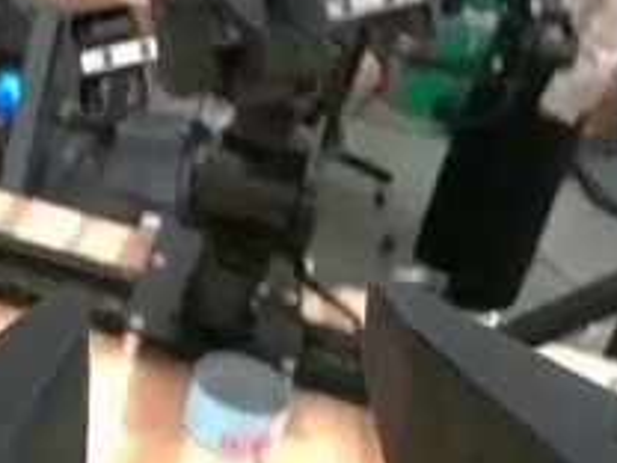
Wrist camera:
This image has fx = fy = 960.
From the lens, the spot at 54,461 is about 8 centimeters away.
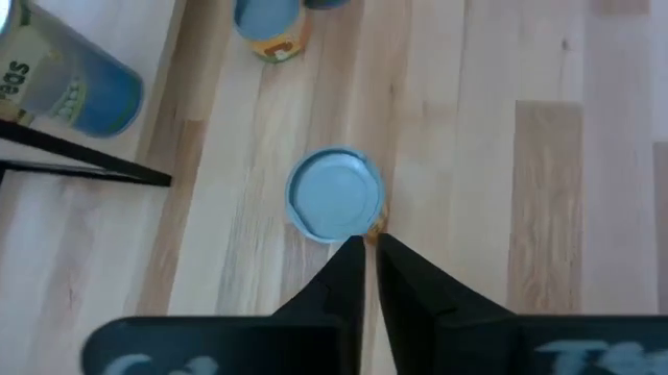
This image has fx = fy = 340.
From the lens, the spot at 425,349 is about 6 centimeters away.
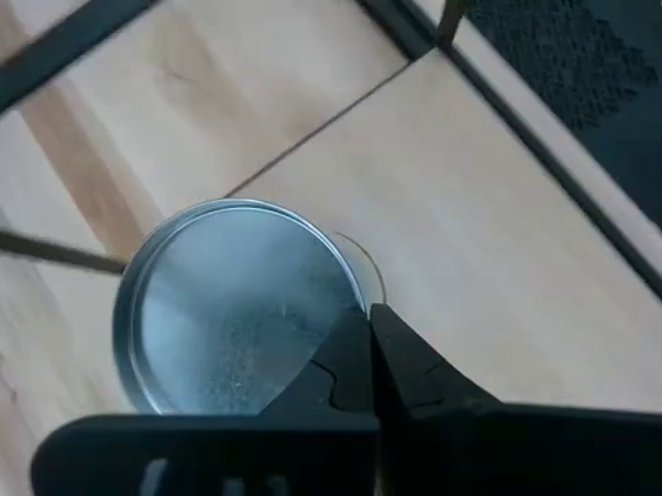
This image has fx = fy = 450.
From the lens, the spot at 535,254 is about 22 centimeters away.
